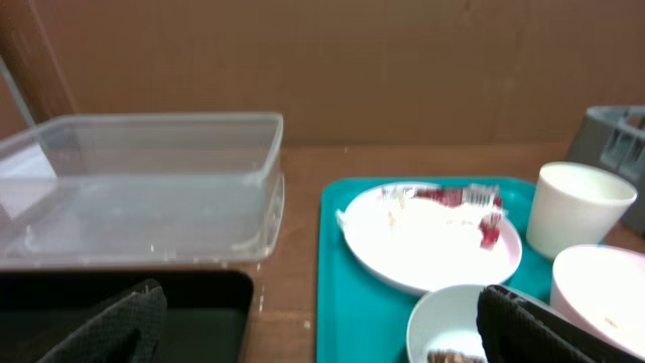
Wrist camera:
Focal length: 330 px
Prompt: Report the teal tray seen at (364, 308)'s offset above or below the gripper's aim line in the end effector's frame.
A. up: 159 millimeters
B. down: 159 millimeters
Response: B. down: 159 millimeters

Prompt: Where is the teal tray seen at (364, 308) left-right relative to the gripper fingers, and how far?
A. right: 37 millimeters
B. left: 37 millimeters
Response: A. right: 37 millimeters

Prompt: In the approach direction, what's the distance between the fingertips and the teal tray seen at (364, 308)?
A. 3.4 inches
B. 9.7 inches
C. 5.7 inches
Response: C. 5.7 inches

